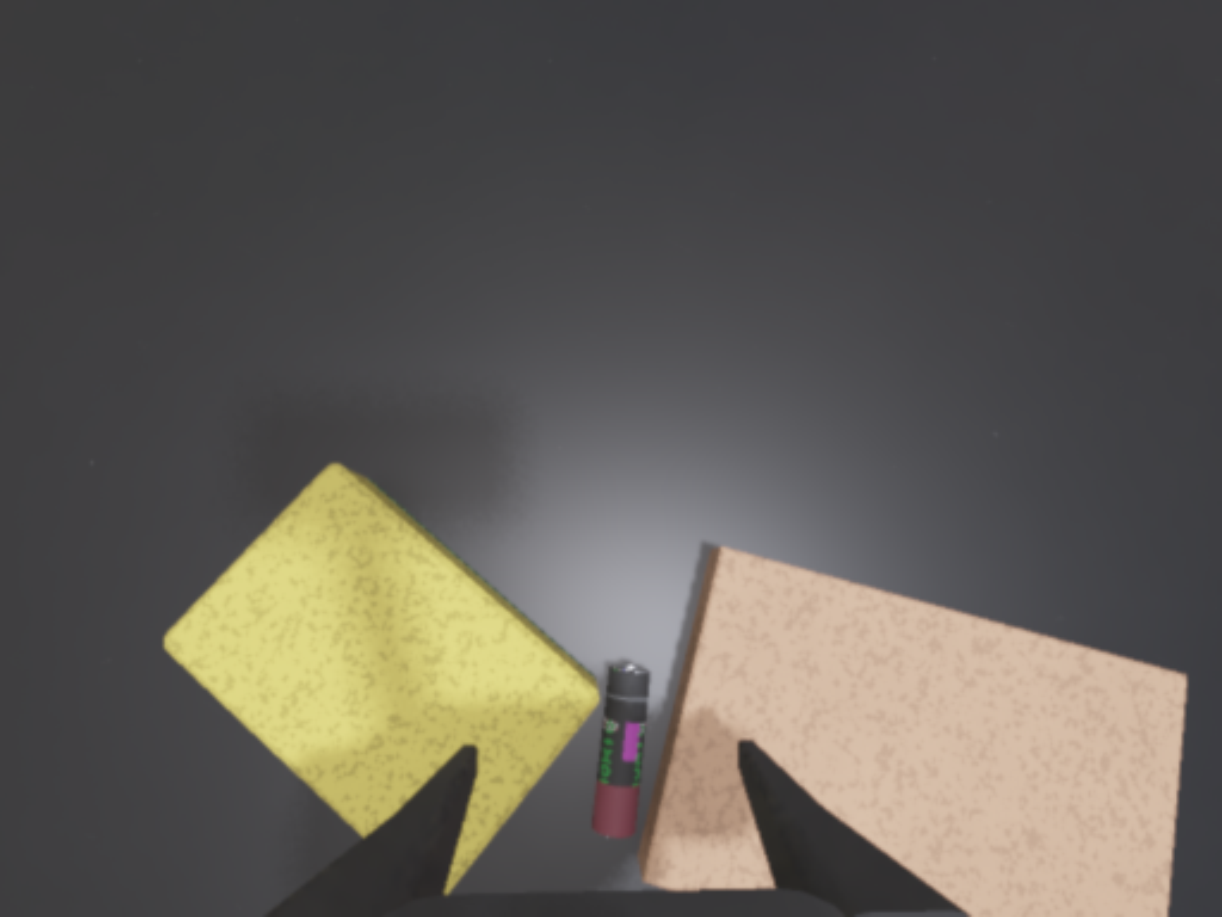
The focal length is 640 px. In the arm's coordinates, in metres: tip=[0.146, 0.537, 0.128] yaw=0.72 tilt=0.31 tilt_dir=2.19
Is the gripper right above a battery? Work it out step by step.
Battery: at (621, 751)
Spot straight below the gripper: (604, 725)
Error right in the image ≈ 0.006 m
Error up in the image ≈ -0.007 m
Image right, in the arm's axes = (cos(yaw), sin(yaw)) = (cos(0.72), sin(0.72)) = (0.752, 0.659)
Image up, in the arm's axes = (-sin(yaw), cos(yaw)) = (-0.659, 0.752)
Move = error right × image right + error up × image up = 0.006 × (0.752, 0.659) + (-0.007) × (-0.659, 0.752) = (0.009, -0.001) m
New position = tip + move = (0.146, 0.537) + (0.009, -0.001) = (0.155, 0.536) m
Length of the move = √(0.009² + (-0.001)²) = 0.009 m
Lined up (within 0.02 m)? 0.009 < 0.02, so yes
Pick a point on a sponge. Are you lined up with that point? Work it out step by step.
Sponge: at (383, 660)
Spot straight below the gripper: (604, 725)
Error right in the image ≈ -0.065 m
Error up in the image ≈ 0.024 m
Image right, in the arm's axes = (cos(yaw), sin(yaw)) = (cos(0.72), sin(0.72)) = (0.752, 0.659)
Image up, in the arm's axes = (-sin(yaw), cos(yaw)) = (-0.659, 0.752)
Move = error right × image right + error up × image up = -0.065 × (0.752, 0.659) + 0.024 × (-0.659, 0.752) = (-0.065, -0.025) m
New position = tip + move = (0.146, 0.537) + (-0.065, -0.025) = (0.081, 0.512) m
Length of the move = √((-0.065)² + (-0.025)²) = 0.070 m
Lined up (within 0.02 m)? 0.070 ≥ 0.02, so no
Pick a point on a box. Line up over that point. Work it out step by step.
Box: at (920, 746)
Spot straight below the gripper: (604, 725)
Error right in the image ≈ 0.100 m
Error up in the image ≈ -0.006 m
Image right, in the arm's axes = (cos(yaw), sin(yaw)) = (cos(0.72), sin(0.72)) = (0.752, 0.659)
Image up, in the arm's axes = (-sin(yaw), cos(yaw)) = (-0.659, 0.752)
Move = error right × image right + error up × image up = 0.100 × (0.752, 0.659) + (-0.006) × (-0.659, 0.752) = (0.079, 0.061) m
New position = tip + move = (0.146, 0.537) + (0.079, 0.061) = (0.225, 0.598) m
Length of the move = √(0.079² + 0.061²) = 0.100 m
Lined up before the move (within 0.02 m)? 0.100 ≥ 0.02, so no
